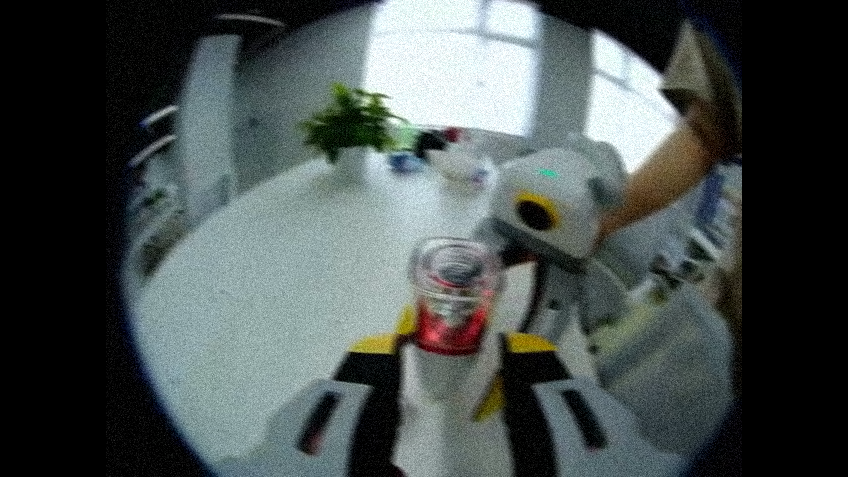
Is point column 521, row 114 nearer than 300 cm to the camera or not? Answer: Yep
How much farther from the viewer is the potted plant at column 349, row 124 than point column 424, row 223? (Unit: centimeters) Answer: Approximately 9.9 cm.
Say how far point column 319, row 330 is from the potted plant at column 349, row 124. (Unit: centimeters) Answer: roughly 63.6 cm
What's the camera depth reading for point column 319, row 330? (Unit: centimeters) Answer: 21.6 cm, roughly.
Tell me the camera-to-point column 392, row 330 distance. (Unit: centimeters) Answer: Estimated at 23.6 cm.
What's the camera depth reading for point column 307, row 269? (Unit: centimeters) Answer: About 30.1 cm.
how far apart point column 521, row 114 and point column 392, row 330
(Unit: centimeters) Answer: About 223.2 cm apart.
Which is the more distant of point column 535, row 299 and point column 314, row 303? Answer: That's point column 314, row 303.
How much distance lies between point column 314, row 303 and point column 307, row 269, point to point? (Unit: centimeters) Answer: ~8.3 cm
